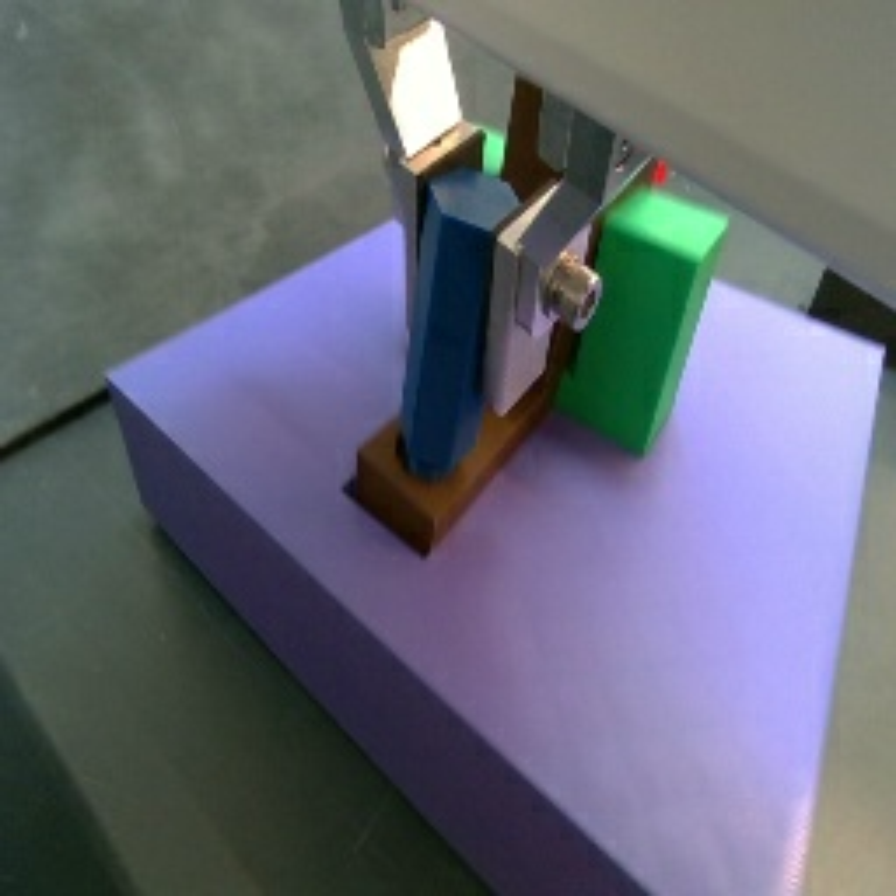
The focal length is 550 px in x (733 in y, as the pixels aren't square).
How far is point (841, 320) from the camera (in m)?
0.347
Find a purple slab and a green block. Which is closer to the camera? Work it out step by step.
Purple slab: at (614, 673), depth ≈ 13.5 cm
Green block: at (659, 260), depth ≈ 15.9 cm
Comparison: 13.5 < 15.9
Answer: purple slab
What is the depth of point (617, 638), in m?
0.141
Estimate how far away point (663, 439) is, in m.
0.193
